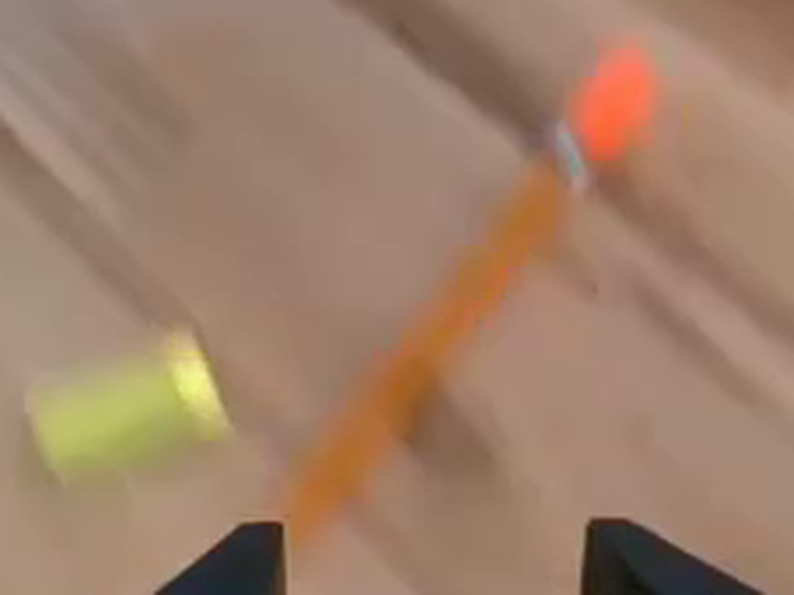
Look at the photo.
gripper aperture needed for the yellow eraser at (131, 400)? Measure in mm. roughly 28 mm
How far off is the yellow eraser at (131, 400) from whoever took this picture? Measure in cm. Around 29.0 cm.
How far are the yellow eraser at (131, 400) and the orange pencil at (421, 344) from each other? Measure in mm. I get 77 mm.
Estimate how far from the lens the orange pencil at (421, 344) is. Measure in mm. I'd estimate 268 mm.
